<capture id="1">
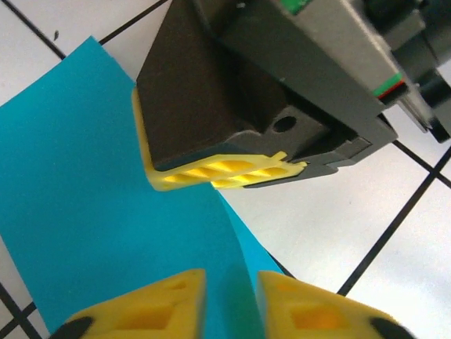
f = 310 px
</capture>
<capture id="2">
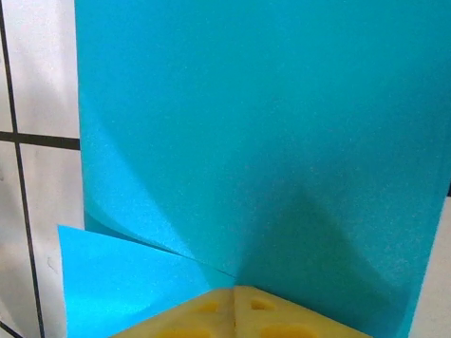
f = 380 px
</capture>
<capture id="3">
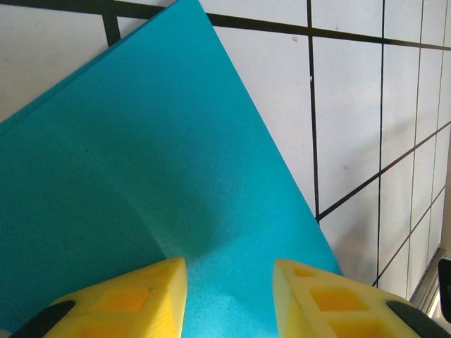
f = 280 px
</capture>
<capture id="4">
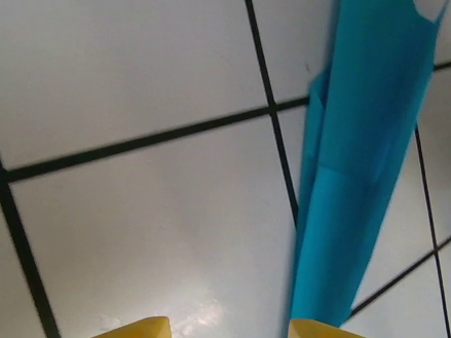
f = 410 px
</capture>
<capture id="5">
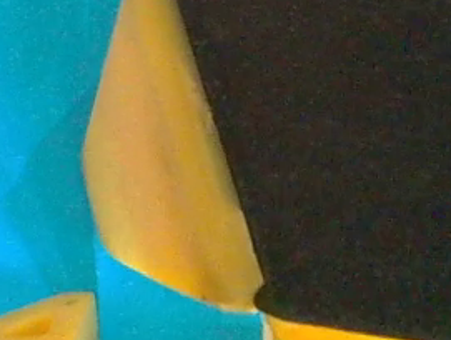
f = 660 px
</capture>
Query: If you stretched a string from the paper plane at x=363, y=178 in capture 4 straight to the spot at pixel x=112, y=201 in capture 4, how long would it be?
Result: Best guess: 0.12 metres.
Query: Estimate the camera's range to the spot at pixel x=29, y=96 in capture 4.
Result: Looks like 0.11 metres.
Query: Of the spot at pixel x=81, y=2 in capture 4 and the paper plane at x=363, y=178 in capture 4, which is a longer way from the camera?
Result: The paper plane at x=363, y=178 in capture 4, I'd say.
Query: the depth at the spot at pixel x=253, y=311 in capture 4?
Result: Approximately 0.15 metres.
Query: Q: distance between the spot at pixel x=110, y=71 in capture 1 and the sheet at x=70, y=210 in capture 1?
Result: Approximately 0.09 metres.
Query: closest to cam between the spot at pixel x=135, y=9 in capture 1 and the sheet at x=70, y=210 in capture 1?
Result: The sheet at x=70, y=210 in capture 1, by the look of it.
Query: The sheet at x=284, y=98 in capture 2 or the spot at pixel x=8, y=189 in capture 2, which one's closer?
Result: Closer: the sheet at x=284, y=98 in capture 2
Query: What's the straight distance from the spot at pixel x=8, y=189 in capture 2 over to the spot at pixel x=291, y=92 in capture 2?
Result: Straight line: 0.14 metres.
